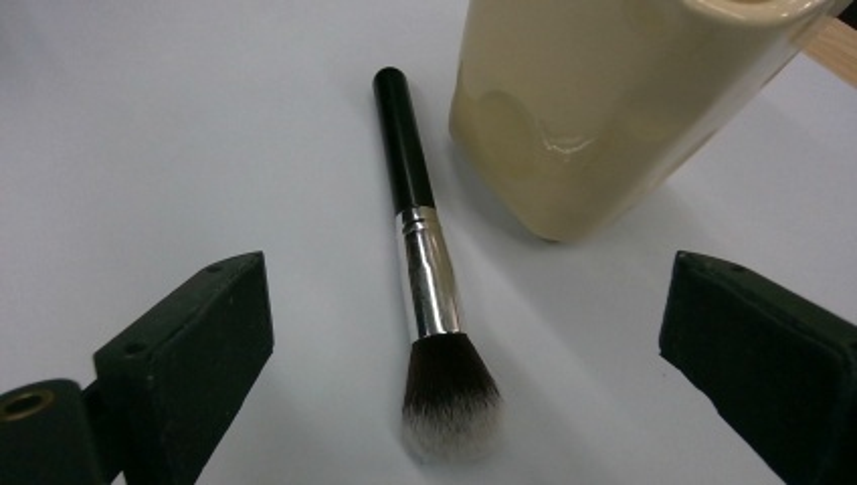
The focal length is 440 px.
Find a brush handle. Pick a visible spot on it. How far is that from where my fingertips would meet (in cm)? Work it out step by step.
Where the fingertips would meet: at (462, 267), depth ≈ 11.2 cm
Brush handle: at (403, 146), depth ≈ 18.2 cm
Ahead = object depth - fingertip depth = 18.2 - 11.2 = 7.0 cm
Right of the fingertips ≈ -1.9 cm
Down from the fingertips ≈ -4.6 cm
Distance = √(ahead² + right² + down²) = √(7.0² + (-1.9)² + (-4.6)²) = 8.6 cm
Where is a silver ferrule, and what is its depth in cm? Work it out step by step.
Position in the image: (429, 294)
Edges: (403, 275), (451, 268)
Apparent span = √((451 - 403)² + (275 - 268)²) = 49 px
Actual span ≈ 1.7 cm
Distance from the camera = focal length × actual span / apparent span = 440 × 1.7 / 49 = 15.3 cm
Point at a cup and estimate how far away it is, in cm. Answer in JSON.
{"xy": [603, 85], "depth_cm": 11.1}
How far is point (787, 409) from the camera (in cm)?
6.7
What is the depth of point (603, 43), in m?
0.105
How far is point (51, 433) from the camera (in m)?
0.051
